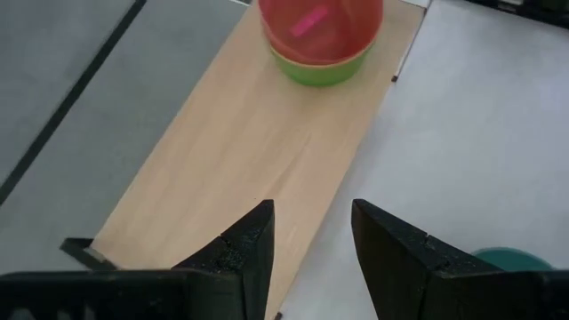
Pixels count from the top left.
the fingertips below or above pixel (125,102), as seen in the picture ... below
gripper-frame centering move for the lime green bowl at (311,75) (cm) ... 1 right, 4 up
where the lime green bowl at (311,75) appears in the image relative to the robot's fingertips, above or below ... above
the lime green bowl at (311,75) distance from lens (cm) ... 28
